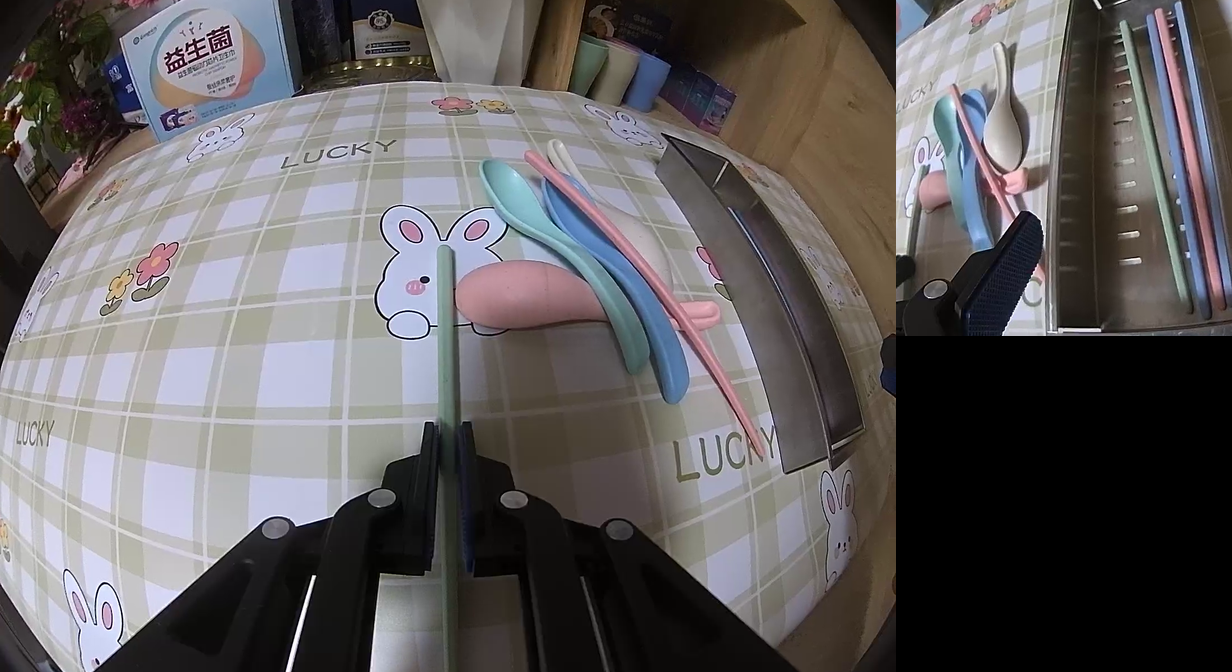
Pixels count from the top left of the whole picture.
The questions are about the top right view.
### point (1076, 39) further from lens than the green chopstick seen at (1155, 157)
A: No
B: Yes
B

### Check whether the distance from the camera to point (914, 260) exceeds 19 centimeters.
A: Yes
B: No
A

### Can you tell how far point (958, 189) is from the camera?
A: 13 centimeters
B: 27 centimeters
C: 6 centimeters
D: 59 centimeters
B

